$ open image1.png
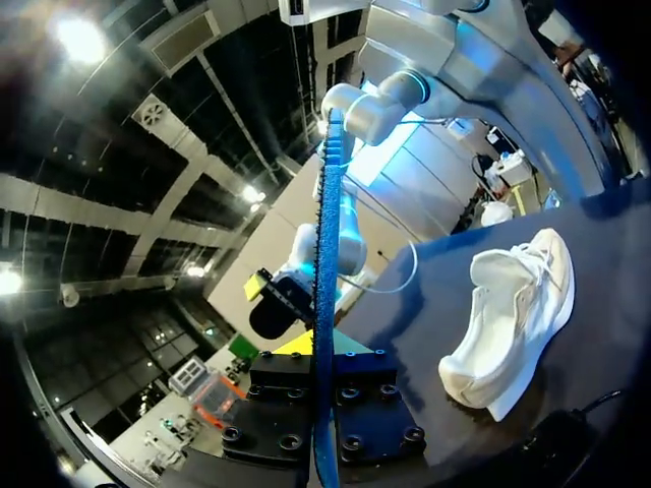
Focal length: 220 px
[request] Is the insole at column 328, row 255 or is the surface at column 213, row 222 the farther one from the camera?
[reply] surface at column 213, row 222
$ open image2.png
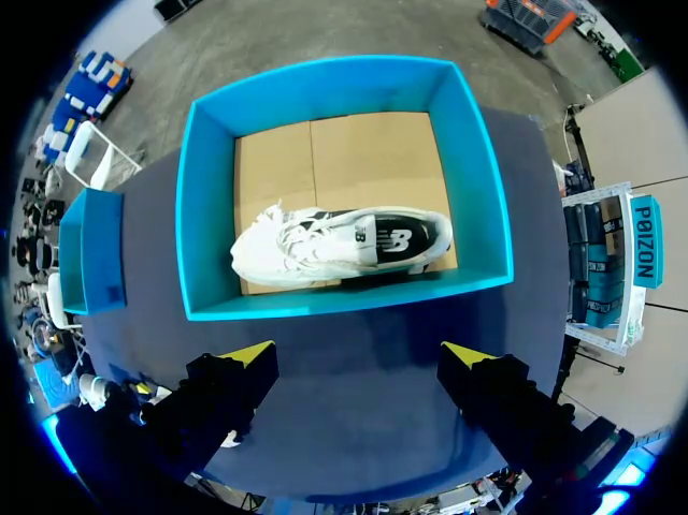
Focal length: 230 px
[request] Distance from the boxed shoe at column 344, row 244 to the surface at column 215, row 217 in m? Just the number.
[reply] 0.20
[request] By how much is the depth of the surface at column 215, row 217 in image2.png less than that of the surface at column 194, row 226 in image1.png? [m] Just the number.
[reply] 5.18
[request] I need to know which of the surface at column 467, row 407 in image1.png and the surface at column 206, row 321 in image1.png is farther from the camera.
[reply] surface at column 206, row 321 in image1.png
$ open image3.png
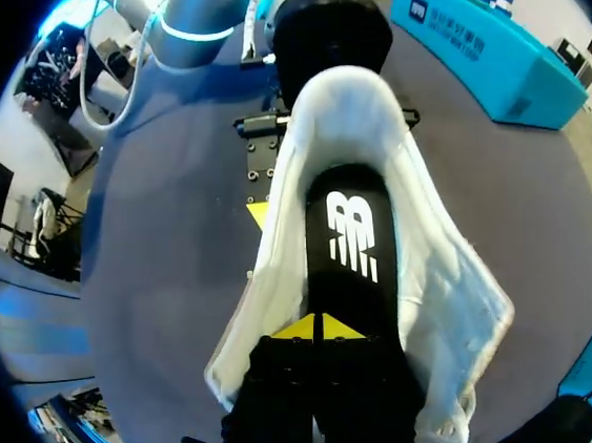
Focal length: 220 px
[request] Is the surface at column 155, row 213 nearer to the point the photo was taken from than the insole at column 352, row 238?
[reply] No
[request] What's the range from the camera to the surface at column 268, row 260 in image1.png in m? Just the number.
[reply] 2.52
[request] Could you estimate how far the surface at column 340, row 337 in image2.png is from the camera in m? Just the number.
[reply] 0.34
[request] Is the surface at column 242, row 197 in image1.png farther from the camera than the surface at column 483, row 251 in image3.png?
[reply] Yes
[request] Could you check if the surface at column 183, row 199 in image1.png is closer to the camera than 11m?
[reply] Yes
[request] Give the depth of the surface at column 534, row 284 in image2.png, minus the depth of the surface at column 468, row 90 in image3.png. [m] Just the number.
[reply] 0.13
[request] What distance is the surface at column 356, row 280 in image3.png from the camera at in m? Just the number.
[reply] 0.13
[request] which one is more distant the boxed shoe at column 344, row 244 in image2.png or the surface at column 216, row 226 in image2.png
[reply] surface at column 216, row 226 in image2.png
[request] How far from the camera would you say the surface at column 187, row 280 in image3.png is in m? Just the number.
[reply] 0.18
